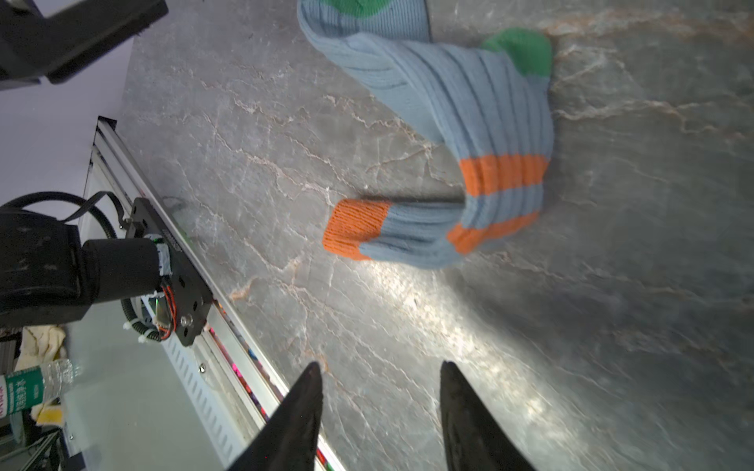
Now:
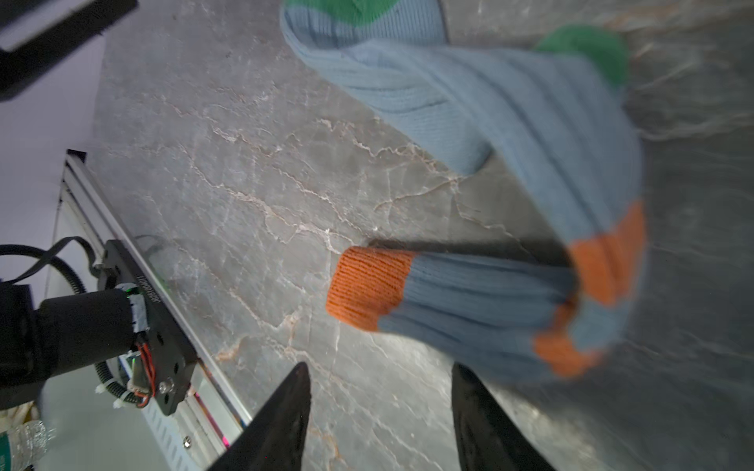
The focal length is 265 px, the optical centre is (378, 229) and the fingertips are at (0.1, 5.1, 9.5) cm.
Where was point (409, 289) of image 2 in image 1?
[385, 226]
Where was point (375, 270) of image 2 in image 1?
[362, 214]
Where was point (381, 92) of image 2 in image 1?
[369, 72]
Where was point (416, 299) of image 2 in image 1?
[389, 232]
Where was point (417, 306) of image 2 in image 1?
[389, 236]
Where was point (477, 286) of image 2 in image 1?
[431, 220]
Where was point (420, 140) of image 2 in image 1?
[401, 113]
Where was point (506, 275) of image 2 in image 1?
[450, 211]
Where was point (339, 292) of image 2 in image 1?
[333, 230]
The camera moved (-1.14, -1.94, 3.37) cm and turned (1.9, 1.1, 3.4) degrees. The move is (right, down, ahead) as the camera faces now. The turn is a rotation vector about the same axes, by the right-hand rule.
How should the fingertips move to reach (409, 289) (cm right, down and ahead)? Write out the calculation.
In image 1: (385, 226)
Lens distortion: small, but non-square pixels can throw off triangulation
Depth ≈ 11.9 cm
Right of the camera ≈ 1.4 cm
Down from the camera ≈ 2.5 cm
From the fingertips = (right, down, depth) - fingertips = (1.4, 2.5, 11.9) - (0.1, 5.1, 9.5) = (1.3, -2.6, 2.4) cm
Would closing now pinch that exact spot? no
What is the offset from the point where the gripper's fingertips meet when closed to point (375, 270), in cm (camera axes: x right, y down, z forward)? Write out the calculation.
In image 1: (362, 214)
Lens distortion: small, but non-square pixels can throw off triangulation
Depth ≈ 12.6 cm
Right of the camera ≈ -0.1 cm
Down from the camera ≈ 1.8 cm
From the fingertips = (right, down, depth) - fingertips = (-0.1, 1.8, 12.6) - (0.1, 5.1, 9.5) = (-0.2, -3.3, 3.1) cm
Would closing now pinch that exact spot? no
